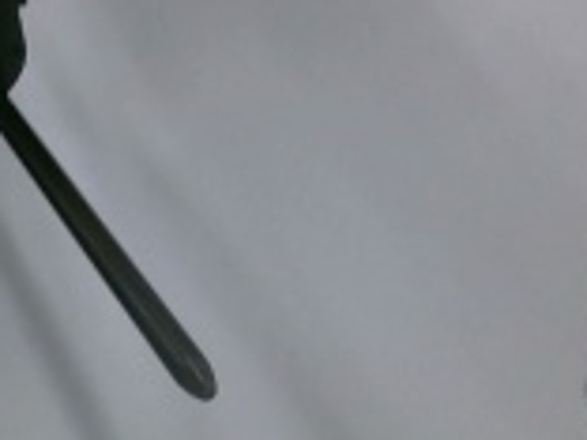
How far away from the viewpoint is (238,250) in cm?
24.4

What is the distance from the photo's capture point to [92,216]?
6.94 inches

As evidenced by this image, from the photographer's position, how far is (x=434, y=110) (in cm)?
27.8

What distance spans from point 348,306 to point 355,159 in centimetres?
5.1

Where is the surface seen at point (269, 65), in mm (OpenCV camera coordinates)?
(-9, -53, 281)

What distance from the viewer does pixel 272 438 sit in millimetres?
217

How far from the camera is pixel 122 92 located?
0.270 meters

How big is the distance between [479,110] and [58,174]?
15.0 centimetres

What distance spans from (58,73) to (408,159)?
11.9cm

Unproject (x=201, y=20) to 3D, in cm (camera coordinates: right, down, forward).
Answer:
(-3.3, -7.1, 29.0)

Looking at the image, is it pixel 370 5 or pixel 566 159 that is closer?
pixel 566 159

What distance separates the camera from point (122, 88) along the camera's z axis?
271mm

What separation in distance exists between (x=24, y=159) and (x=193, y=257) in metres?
0.069

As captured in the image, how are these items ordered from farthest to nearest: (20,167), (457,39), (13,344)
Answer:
(457,39) → (20,167) → (13,344)

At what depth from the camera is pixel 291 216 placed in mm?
252

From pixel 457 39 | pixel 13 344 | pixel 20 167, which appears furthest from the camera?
pixel 457 39

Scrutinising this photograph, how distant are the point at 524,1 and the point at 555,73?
0.034 meters

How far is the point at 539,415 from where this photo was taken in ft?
0.750

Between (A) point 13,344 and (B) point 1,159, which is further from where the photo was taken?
(B) point 1,159

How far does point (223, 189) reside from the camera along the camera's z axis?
0.254 meters

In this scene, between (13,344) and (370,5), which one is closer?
(13,344)

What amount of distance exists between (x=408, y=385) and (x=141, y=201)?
0.307 feet

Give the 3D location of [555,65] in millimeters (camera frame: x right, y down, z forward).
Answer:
(85, -52, 292)
